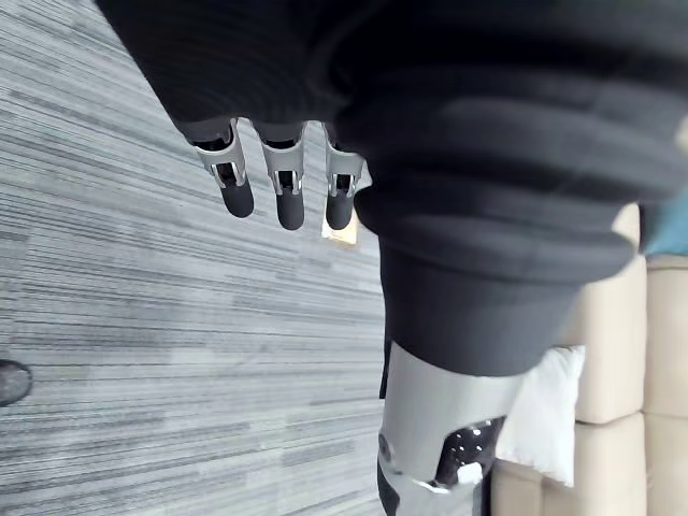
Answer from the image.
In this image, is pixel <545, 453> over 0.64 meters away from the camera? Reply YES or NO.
YES
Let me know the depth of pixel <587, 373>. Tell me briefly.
Somewhere near 1.041 meters.
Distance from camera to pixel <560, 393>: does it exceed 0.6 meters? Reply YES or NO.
YES
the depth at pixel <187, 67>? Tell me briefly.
Looks like 0.067 meters.
